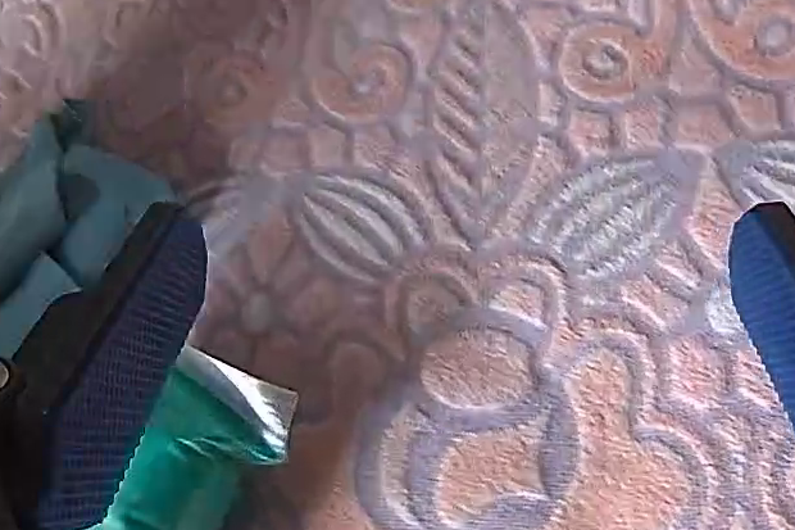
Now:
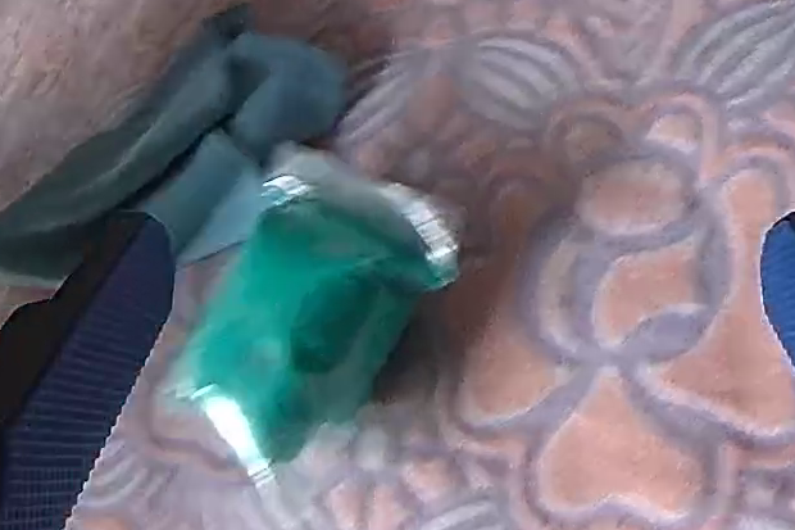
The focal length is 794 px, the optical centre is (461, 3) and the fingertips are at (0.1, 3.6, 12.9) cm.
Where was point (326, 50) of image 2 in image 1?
[157, 172]
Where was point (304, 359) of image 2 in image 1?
out of view
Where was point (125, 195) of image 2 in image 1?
out of view
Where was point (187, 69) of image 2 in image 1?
[23, 174]
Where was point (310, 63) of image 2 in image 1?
[140, 186]
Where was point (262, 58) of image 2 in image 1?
[92, 175]
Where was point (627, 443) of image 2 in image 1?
out of view
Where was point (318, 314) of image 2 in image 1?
[147, 490]
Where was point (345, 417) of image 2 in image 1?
out of view
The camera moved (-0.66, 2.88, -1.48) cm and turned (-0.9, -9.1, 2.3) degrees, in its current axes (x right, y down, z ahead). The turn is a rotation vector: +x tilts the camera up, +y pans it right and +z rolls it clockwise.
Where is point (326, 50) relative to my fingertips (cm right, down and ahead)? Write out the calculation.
Same point in image 1: (157, 172)
Lens distortion: too large to triangulate
Depth by eye ≈ 22.1 cm
Right of the camera = (x - centre x) * depth / focal length = (326 - 461) * 22.1 / 794 = -3.8 cm
Down from the camera = (y - centre y) * depth / focal length = (50 - 3) * 22.1 / 794 = 1.3 cm
Offset = (right, down, depth) - fingertips = (-3.8, 1.3, 22.1) - (0.1, 3.6, 12.9) = (-3.9, -2.3, 9.2) cm
Would the fingertips close on that exact spot? no
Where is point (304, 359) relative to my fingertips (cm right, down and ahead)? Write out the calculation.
Same point in image 1: out of view, so can't triangulate
Depth by eye ≈ 12.9 cm
Right of the camera ≈ -2.8 cm
Down from the camera ≈ 6.3 cm
Offset = (right, down, depth) - fingertips = (-2.8, 6.3, 12.9) - (0.1, 3.6, 12.9) = (-2.9, 2.7, 0.0) cm
Would the fingertips close on that exact spot? no
